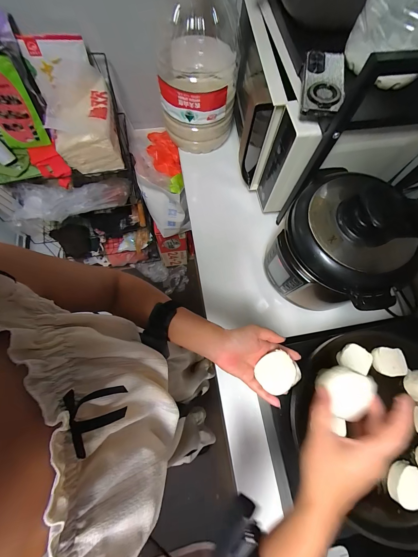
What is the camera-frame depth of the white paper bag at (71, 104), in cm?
70.0
